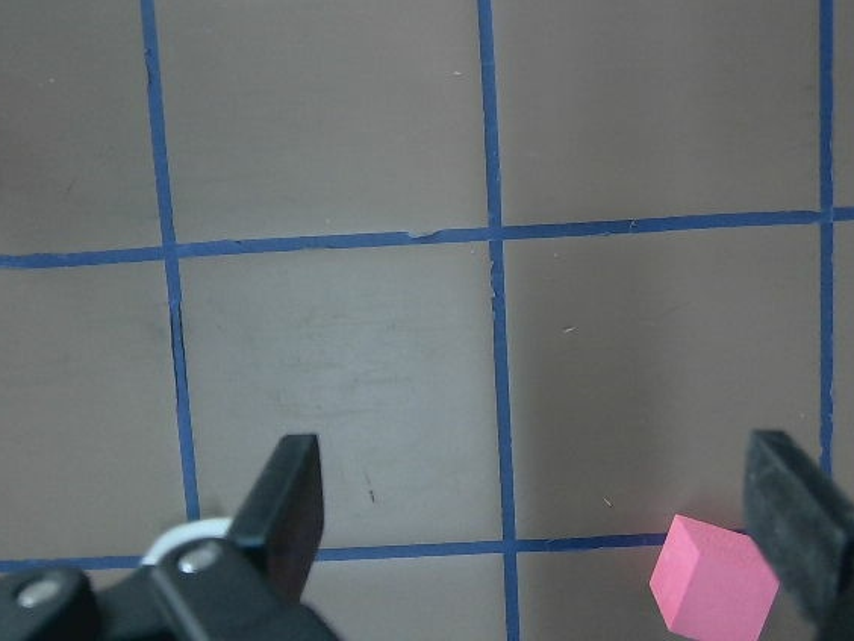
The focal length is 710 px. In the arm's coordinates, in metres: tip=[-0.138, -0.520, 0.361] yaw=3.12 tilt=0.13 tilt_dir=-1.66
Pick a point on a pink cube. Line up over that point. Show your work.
Pink cube: pixel (713, 581)
Where the gripper would land: (505, 291)
Offset right in the picture: about 0.132 m
Offset up in the picture: about -0.184 m
Picture right, in the arm's axes = (cos(yaw), sin(yaw)) = (cos(3.12), sin(3.12)) = (-1.000, 0.022)
Picture up, in the arm's axes = (-sin(yaw), cos(yaw)) = (-0.022, -1.000)
Move = offset right * picture right + offset up * picture up = 0.132 * (-1.000, 0.022) + (-0.184) * (-0.022, -1.000) = (-0.128, 0.187) m
Target = tip + move = (-0.138, -0.520) + (-0.128, 0.187) = (-0.266, -0.333) m
Length of the move = sqrt((-0.128)^2 + 0.187^2) = 0.227 m
Lined up already (within 0.02 m)? 0.227 >= 0.02, so no
